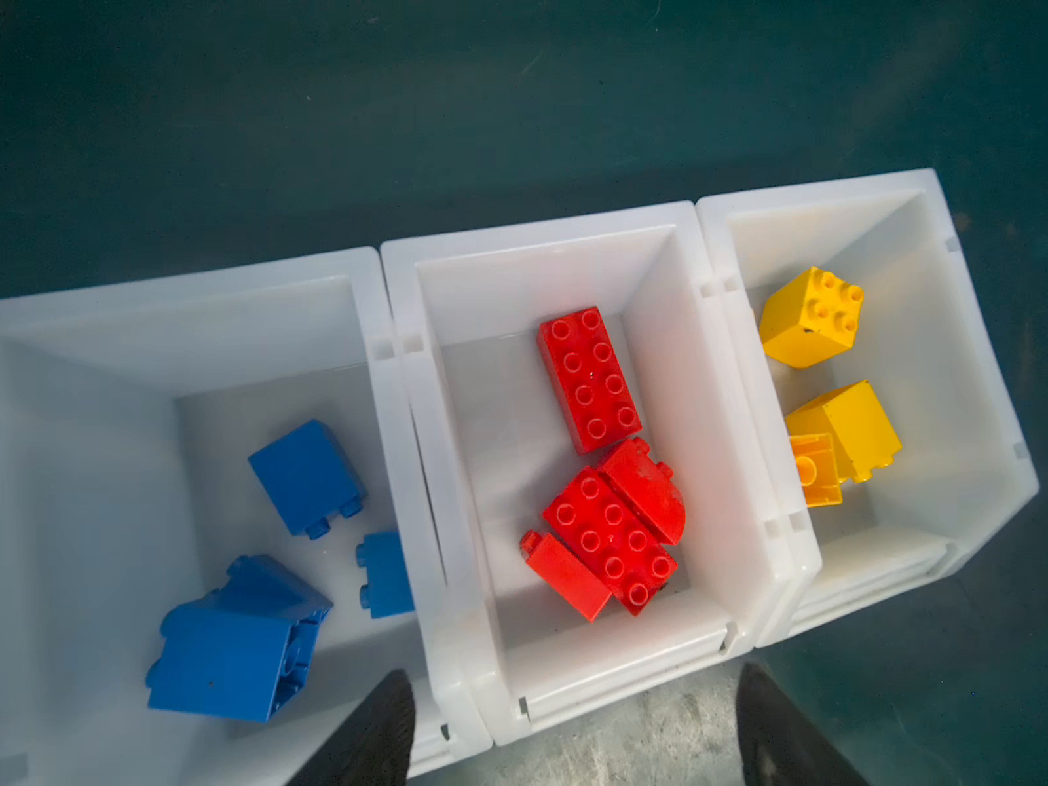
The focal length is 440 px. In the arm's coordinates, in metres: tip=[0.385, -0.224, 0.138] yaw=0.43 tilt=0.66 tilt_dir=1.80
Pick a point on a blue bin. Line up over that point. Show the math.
Blue bin: pixel (169, 289)
Spot straight below the gripper: (530, 576)
Error right in the image ≈ -0.122 m
Error up in the image ≈ 0.097 m
Image right, in the arm's axes = (cos(yaw), sin(yaw)) = (cos(0.43), sin(0.43)) = (0.909, 0.417)
Image up, in the arm's axes = (-sin(yaw), cos(yaw)) = (-0.417, 0.909)
Move = error right × image right + error up × image up = -0.122 × (0.909, 0.417) + 0.097 × (-0.417, 0.909) = (-0.151, 0.037) m
Goal = tip + move = (0.385, -0.224) + (-0.151, 0.037) = (0.234, -0.187) m
Length of the move = √((-0.151)² + 0.037²) = 0.155 m
Lined up already (within 0.02 m)? 0.155 ≥ 0.02, so no
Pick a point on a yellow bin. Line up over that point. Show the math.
Yellow bin: pixel (817, 190)
Spot straight below the gripper: (530, 576)
Error right in the image ≈ 0.116 m
Error up in the image ≈ 0.157 m
Image right, in the arm's axes = (cos(yaw), sin(yaw)) = (cos(0.43), sin(0.43)) = (0.909, 0.417)
Image up, in the arm's axes = (-sin(yaw), cos(yaw)) = (-0.417, 0.909)
Move = error right × image right + error up × image up = 0.116 × (0.909, 0.417) + 0.157 × (-0.417, 0.909) = (0.040, 0.191) m
Goal = tip + move = (0.385, -0.224) + (0.040, 0.191) = (0.425, -0.033) m
Length of the move = √(0.040² + 0.191²) = 0.195 m
Lined up already (within 0.02 m)? 0.195 ≥ 0.02, so no
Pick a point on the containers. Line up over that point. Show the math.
Containers: pixel (536, 234)
Spot straight below the gripper: (530, 576)
Error right in the image ≈ -0.004 m
Error up in the image ≈ 0.125 m
Image right, in the arm's axes = (cos(yaw), sin(yaw)) = (cos(0.43), sin(0.43)) = (0.909, 0.417)
Image up, in the arm's axes = (-sin(yaw), cos(yaw)) = (-0.417, 0.909)
Move = error right × image right + error up × image up = -0.004 × (0.909, 0.417) + 0.125 × (-0.417, 0.909) = (-0.056, 0.112) m
Goal = tip + move = (0.385, -0.224) + (-0.056, 0.112) = (0.329, -0.112) m
Length of the move = √((-0.056)² + 0.112²) = 0.125 m
Lined up already (within 0.02 m)? 0.125 ≥ 0.02, so no
